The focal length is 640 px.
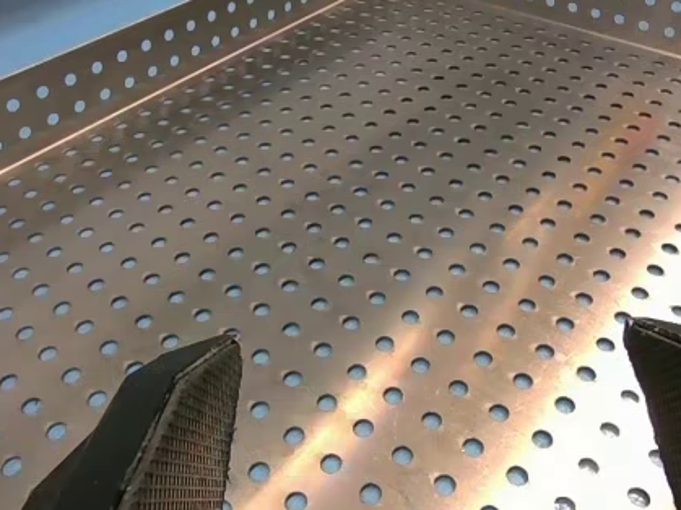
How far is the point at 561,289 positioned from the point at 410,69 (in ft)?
0.597

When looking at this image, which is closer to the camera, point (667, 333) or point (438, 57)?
point (667, 333)

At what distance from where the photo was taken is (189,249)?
0.267 meters

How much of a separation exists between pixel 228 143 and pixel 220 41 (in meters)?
0.095

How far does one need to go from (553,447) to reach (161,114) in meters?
0.259

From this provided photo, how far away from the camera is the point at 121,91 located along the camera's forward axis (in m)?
0.346

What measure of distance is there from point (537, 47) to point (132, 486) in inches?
14.73

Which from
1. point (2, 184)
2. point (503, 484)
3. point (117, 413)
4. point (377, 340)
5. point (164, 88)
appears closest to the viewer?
point (117, 413)

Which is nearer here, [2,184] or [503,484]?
[503,484]

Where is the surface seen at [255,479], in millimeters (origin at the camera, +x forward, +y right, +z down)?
(190, -25, 67)

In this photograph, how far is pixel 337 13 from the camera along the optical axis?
42.7 centimetres

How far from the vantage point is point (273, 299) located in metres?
0.244

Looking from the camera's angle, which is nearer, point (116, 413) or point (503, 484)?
point (116, 413)

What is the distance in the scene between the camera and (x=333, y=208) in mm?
283

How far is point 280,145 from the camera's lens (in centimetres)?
31.8

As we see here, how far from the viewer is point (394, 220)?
27.3cm

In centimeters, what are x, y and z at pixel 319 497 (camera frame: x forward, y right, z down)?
(18.5, -0.6, 7.1)

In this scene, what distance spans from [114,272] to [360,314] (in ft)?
0.331

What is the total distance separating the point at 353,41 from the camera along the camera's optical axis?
0.397 metres

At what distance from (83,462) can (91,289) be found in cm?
19.6

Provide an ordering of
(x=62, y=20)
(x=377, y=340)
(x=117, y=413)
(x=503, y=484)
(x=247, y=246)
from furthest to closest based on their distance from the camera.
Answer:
(x=62, y=20) → (x=247, y=246) → (x=377, y=340) → (x=503, y=484) → (x=117, y=413)

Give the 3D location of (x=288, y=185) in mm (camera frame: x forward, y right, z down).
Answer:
(297, -24, -31)

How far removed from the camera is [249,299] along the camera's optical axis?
0.244m
